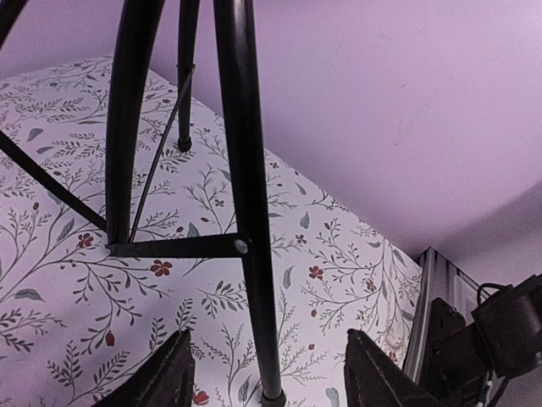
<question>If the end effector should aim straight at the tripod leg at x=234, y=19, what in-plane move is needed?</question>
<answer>1.1 centimeters to the left and 10.5 centimeters up</answer>
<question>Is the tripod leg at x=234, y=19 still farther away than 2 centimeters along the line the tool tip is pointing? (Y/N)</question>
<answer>Y</answer>
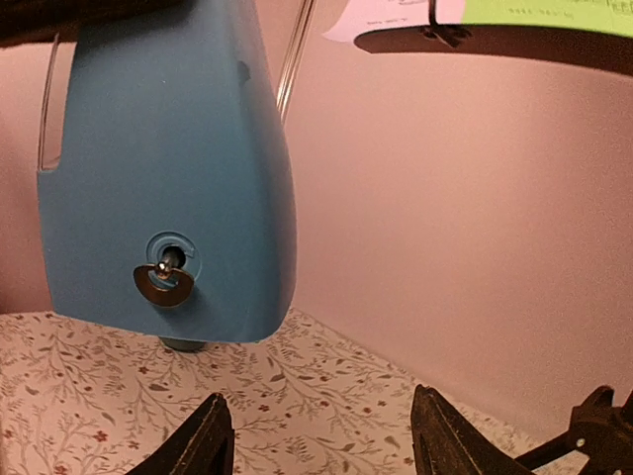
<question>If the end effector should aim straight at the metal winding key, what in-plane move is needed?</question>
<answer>5.2 centimeters to the left and 2.4 centimeters up</answer>
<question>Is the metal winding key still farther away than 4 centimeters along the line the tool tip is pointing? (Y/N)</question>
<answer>N</answer>
